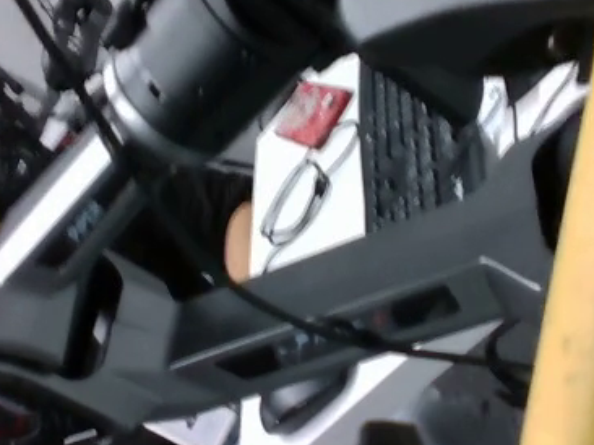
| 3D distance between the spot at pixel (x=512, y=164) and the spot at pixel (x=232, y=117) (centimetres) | 14.4 |
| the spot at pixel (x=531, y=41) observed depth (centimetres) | 20.8 |
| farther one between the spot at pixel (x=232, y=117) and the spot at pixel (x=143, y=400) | spot at pixel (x=143, y=400) |
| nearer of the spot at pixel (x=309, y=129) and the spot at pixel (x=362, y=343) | spot at pixel (x=362, y=343) |
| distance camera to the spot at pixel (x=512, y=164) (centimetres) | 42.9 |
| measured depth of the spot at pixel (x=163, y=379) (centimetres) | 46.3 |
